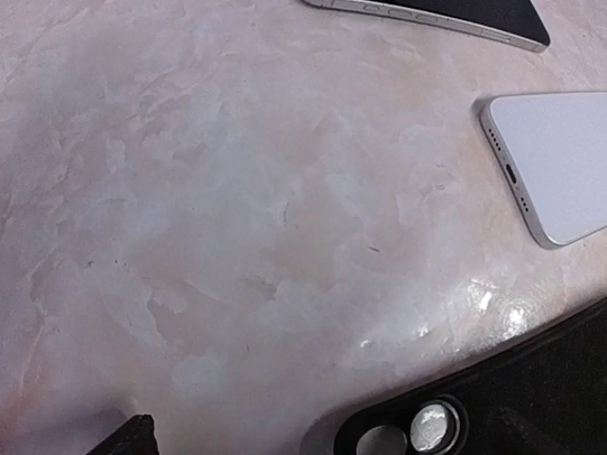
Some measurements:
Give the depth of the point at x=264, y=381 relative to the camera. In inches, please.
4.4 inches
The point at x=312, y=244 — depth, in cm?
12.7 centimeters
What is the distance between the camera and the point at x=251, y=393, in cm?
10.9 centimeters
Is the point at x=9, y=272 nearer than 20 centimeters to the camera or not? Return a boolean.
True
